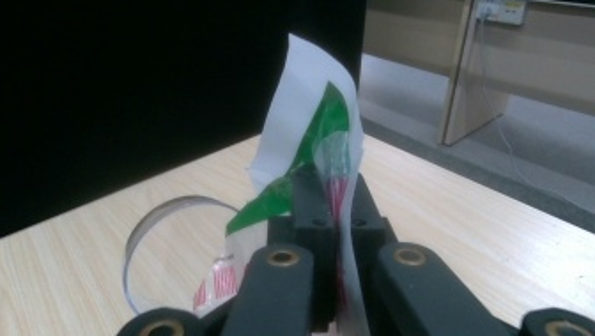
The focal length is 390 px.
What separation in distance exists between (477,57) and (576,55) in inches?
13.29

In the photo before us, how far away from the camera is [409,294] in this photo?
0.061 meters

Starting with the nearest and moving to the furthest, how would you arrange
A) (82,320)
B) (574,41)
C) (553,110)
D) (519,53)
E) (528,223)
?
(82,320) → (528,223) → (574,41) → (519,53) → (553,110)

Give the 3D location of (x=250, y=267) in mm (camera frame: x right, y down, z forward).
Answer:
(-8, 18, 69)

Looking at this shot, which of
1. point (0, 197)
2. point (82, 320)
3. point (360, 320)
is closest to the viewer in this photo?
point (360, 320)

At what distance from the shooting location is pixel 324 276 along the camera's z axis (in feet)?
0.267

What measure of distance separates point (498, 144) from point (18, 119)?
1.752 m

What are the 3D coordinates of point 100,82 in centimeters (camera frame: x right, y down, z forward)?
(-42.1, -18.3, 80.4)

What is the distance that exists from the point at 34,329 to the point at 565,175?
1.746 meters

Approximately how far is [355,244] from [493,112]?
2.023 m

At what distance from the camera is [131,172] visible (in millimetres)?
919

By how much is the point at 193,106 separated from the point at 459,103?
1.164 m

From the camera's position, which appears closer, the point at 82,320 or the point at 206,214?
the point at 82,320

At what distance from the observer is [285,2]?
1090 mm

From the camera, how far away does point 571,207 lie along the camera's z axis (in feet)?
4.478

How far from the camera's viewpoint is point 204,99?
3.240 feet

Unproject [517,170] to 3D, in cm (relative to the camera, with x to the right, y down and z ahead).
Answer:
(88.0, 1.1, 155.7)

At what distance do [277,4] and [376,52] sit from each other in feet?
3.104

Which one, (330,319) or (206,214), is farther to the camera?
(206,214)

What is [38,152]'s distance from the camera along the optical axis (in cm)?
77.4

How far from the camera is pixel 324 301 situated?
8.2 centimetres

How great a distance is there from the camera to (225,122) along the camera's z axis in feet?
3.453

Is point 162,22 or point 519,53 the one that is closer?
point 162,22
